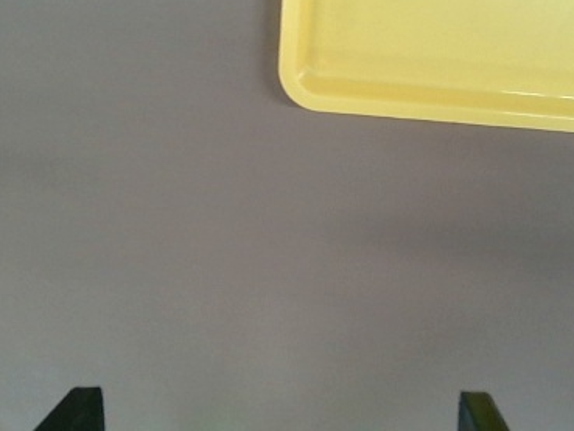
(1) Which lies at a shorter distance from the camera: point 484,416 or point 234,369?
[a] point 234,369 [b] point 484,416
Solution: [b] point 484,416
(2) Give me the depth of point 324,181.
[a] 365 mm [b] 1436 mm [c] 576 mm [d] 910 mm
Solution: [c] 576 mm
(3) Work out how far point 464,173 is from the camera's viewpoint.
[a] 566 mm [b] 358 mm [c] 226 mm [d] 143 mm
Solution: [a] 566 mm
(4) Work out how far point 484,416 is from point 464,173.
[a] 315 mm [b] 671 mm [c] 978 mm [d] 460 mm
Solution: [d] 460 mm
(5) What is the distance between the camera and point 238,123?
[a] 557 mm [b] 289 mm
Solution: [a] 557 mm
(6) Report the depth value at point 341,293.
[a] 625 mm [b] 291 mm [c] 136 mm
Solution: [a] 625 mm
